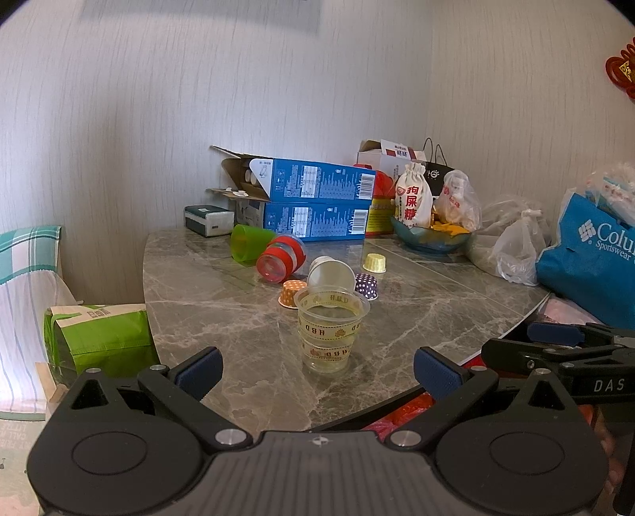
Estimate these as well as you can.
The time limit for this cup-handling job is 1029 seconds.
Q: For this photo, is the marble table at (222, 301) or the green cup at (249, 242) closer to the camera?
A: The marble table.
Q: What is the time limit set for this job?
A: The time limit is 1029 seconds.
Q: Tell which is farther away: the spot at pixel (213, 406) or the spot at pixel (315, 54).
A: The spot at pixel (315, 54).
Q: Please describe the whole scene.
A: A grey marble-patterned table stands against pale textured walls, with several cups of different colours and sizes near its middle. Boxes, a bowl and plastic bags sit towards the back and right of it. Black gripper parts fill the bottom of the view.
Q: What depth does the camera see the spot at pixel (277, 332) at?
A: About 0.364 m.
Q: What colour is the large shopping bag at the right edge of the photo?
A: The large shopping bag is blue.
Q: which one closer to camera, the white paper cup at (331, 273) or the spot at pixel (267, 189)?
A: The white paper cup at (331, 273).
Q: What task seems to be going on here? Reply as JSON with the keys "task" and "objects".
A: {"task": "handling or gathering cups on a table", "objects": ["cups", "table", "gripper"]}
